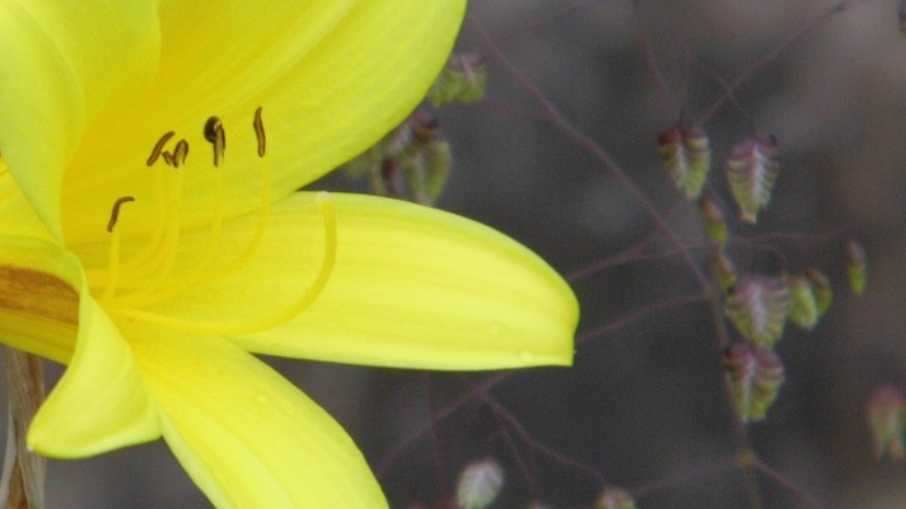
width of the curved yellow petal @ (390, 290): 2 cm.
the curved yellow petal @ (390, 290) camera depth: 26 cm.
the yellow lily flower @ (220, 206) depth value: 26 cm.
